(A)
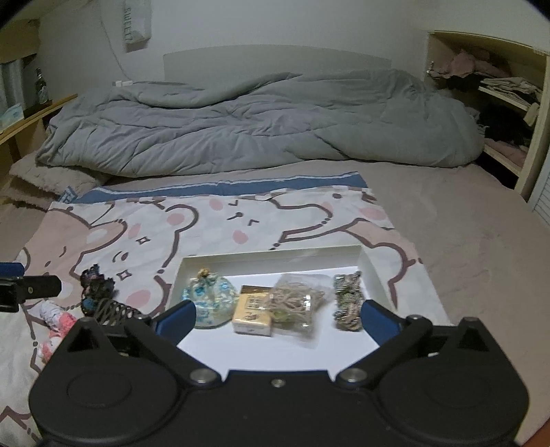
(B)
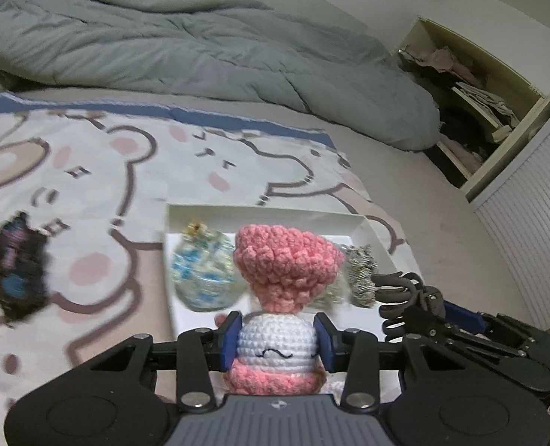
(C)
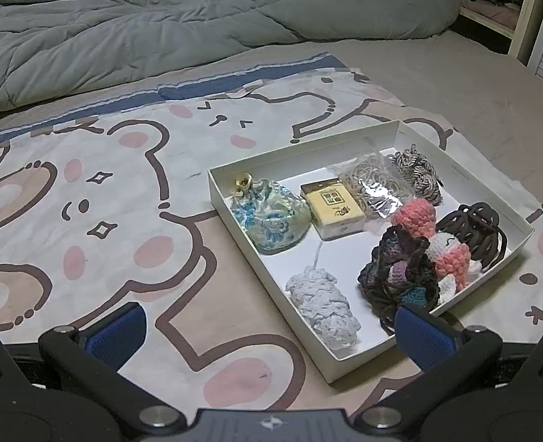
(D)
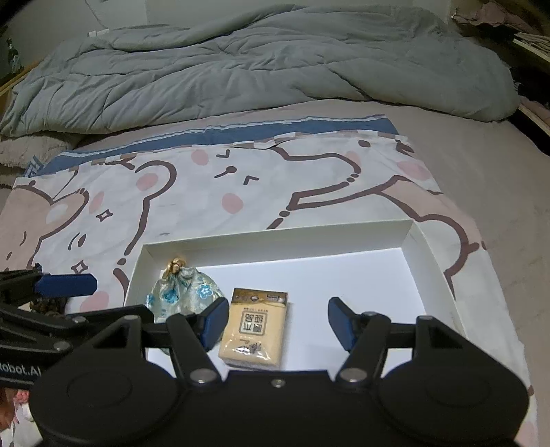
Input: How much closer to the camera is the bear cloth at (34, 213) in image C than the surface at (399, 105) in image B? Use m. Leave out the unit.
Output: 0.542
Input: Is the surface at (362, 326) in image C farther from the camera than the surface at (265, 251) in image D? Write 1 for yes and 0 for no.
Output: 1
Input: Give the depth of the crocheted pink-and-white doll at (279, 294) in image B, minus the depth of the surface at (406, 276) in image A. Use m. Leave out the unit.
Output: -0.290
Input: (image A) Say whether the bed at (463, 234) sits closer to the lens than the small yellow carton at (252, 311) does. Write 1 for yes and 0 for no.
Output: 0
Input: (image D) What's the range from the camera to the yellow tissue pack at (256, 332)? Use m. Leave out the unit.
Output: 0.218
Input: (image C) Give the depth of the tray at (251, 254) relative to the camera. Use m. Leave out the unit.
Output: 0.371
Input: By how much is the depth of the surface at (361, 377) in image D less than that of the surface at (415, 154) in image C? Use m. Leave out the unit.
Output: 0.432
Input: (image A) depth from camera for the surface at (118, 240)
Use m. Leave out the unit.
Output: 0.508
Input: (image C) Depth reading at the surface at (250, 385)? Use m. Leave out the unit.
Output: 0.304
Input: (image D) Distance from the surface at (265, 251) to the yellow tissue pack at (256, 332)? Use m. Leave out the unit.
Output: 0.097
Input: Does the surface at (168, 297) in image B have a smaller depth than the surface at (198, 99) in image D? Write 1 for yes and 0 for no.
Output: 1
